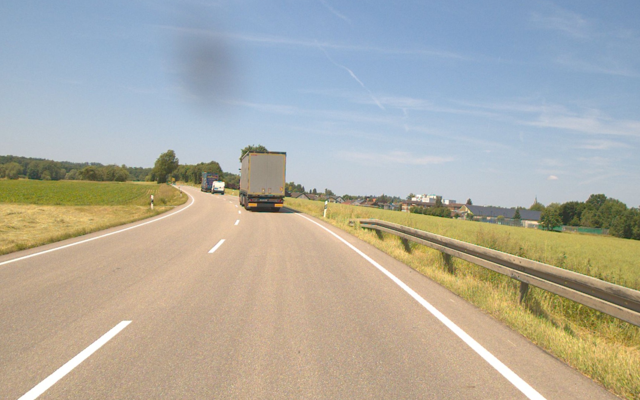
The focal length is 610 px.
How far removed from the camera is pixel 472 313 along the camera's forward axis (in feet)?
25.7

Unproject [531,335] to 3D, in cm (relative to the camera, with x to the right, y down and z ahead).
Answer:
(236, 144, 683)

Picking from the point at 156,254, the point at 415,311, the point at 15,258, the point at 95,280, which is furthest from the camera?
the point at 156,254

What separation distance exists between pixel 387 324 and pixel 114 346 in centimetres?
304

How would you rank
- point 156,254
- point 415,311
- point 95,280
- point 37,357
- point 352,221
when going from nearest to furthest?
point 37,357
point 415,311
point 95,280
point 156,254
point 352,221

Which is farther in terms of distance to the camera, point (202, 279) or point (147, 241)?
point (147, 241)

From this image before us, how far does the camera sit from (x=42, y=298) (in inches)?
339

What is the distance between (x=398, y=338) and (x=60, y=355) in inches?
132

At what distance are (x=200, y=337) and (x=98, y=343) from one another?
1091 mm

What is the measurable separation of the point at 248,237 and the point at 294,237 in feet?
4.94

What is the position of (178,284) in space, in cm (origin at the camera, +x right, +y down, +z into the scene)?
(-232, 133, 998)

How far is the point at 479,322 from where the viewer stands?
7.29 metres

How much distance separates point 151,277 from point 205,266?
1.79m

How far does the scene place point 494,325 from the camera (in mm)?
7133

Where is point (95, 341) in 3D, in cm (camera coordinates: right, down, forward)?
(-230, 139, 627)

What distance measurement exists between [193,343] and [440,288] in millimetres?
4849

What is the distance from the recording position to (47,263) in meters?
12.6

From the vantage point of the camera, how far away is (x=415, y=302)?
8.58 metres

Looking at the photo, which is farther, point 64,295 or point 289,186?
point 289,186

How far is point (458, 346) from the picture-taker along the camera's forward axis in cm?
615

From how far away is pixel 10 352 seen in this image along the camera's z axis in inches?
228

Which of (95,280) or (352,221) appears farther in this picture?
(352,221)

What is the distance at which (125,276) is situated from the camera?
429 inches
